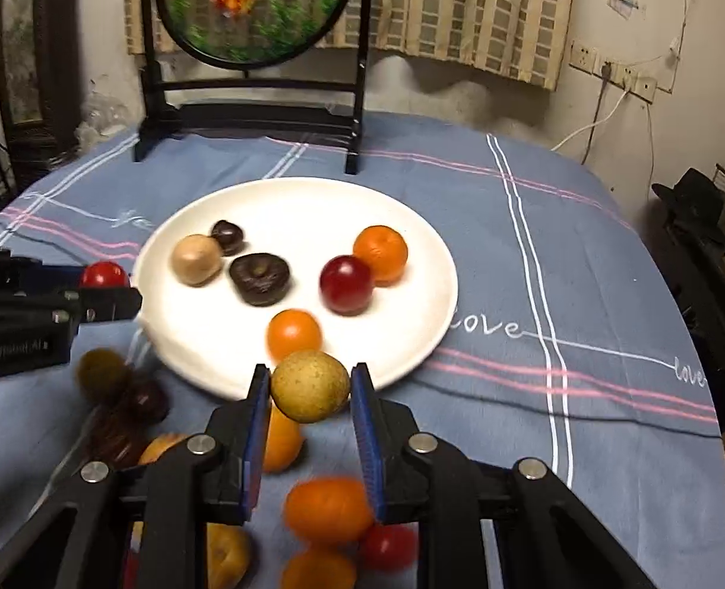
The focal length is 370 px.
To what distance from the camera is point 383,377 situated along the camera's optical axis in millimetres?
210

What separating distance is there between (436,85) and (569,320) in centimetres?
94.7

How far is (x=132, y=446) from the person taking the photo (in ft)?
0.533

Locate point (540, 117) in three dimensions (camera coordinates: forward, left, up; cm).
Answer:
(95.4, -57.9, 54.2)

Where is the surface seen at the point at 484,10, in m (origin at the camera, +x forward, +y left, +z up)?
(0.699, -0.349, 0.725)

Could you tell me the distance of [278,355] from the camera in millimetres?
218

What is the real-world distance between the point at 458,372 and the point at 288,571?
172mm

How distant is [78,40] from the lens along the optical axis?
0.918 meters

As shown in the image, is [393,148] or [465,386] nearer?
[465,386]

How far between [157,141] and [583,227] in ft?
2.161

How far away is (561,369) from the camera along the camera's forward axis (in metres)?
0.253

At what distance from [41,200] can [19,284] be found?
36.6 cm

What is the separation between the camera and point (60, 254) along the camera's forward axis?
284mm

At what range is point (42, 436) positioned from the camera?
0.538 feet

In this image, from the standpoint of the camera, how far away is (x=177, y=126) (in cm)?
50.2

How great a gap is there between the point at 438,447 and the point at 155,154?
1.875ft

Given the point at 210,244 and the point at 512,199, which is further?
the point at 512,199

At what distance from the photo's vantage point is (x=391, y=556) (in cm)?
14.3

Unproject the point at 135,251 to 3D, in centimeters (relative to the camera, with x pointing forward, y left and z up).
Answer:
(28.5, 20.6, 3.9)

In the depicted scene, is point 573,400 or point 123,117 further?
point 123,117

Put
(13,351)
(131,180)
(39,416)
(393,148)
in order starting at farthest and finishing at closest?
(393,148)
(131,180)
(39,416)
(13,351)

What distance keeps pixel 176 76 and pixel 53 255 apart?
1153 millimetres

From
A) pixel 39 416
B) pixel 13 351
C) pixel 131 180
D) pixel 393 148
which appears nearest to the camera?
pixel 13 351
